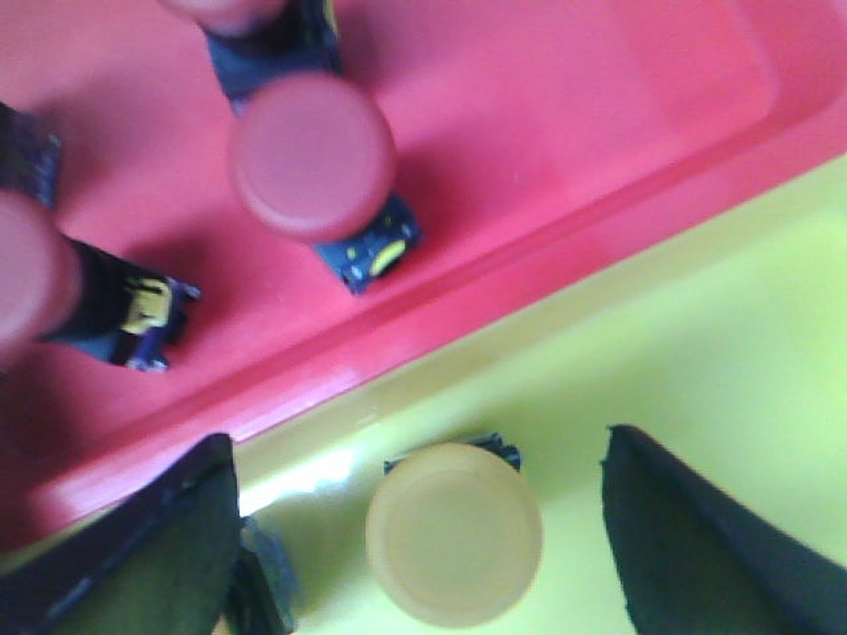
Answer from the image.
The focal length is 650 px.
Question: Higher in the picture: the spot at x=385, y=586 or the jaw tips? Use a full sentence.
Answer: In the picture, the jaw tips appear higher than the spot at x=385, y=586.

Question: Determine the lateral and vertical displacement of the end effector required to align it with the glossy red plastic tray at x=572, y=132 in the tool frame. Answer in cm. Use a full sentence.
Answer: The alignment correction needed for the glossy red plastic tray at x=572, y=132 in the gripper's own frame is 5.0 cm right and 4.6 cm up.

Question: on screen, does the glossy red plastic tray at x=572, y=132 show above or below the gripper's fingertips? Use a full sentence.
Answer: The glossy red plastic tray at x=572, y=132 appears above the gripper's fingertips in the shot.

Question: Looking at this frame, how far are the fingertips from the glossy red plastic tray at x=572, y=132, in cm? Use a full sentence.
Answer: From the fingertips, the distance to the glossy red plastic tray at x=572, y=132 comes to 15.3 cm.

